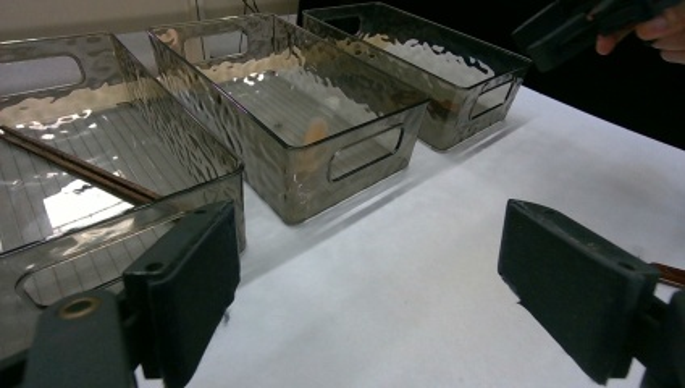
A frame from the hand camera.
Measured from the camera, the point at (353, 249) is 269 mm away.
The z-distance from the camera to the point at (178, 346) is 64 mm.
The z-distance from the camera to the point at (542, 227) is 81 mm.
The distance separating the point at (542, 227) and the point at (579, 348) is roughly 26 mm.
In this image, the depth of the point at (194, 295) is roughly 69 mm.
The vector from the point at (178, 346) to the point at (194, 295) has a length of 10 mm.
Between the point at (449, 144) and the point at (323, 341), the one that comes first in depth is the point at (323, 341).
